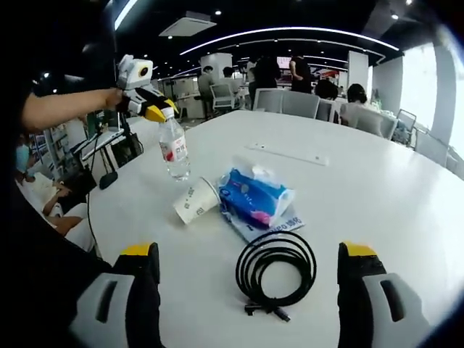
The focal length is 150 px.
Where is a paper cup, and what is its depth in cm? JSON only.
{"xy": [200, 197], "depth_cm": 27.5}
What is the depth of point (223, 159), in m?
0.509
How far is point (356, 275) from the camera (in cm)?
6.1
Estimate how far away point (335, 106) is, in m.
1.078
